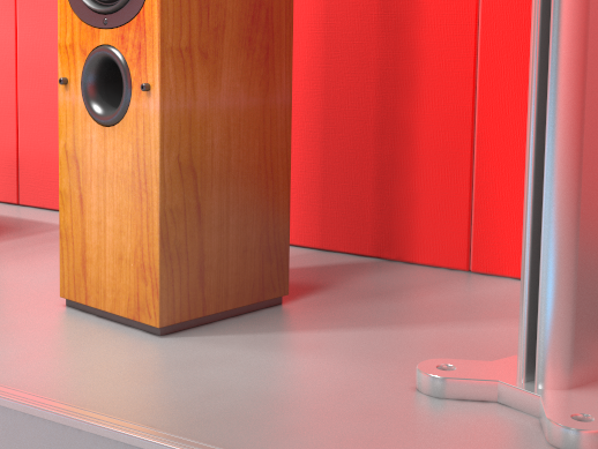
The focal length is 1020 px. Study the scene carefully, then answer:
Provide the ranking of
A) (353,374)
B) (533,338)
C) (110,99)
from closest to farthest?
1. (533,338)
2. (353,374)
3. (110,99)

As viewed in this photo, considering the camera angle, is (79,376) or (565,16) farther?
(79,376)

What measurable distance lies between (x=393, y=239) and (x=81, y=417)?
79 centimetres

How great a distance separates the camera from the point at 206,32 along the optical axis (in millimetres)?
1220

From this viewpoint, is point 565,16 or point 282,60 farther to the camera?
point 282,60

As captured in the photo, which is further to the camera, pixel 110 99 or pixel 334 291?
pixel 334 291

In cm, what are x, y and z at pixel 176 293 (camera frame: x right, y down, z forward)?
(-15, 8, 125)

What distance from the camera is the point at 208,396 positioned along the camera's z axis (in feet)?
3.43

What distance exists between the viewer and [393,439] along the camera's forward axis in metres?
0.95

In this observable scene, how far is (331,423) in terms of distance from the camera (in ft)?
3.23

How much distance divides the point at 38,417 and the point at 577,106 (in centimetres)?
59

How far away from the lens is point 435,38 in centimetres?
157

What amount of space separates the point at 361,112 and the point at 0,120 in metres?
0.86

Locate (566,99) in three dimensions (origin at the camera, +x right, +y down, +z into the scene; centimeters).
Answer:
(25, -12, 97)

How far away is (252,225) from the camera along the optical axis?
1328 millimetres

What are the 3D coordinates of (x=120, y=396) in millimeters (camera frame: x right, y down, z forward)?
(-179, 171, 1041)

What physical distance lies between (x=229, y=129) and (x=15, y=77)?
0.96 m

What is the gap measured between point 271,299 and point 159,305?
0.66 feet

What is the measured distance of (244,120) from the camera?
129cm

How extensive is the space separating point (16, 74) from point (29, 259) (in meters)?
0.59

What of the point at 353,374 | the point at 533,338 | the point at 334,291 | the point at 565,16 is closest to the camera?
the point at 565,16

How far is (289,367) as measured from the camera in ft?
3.73

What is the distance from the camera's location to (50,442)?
100 centimetres
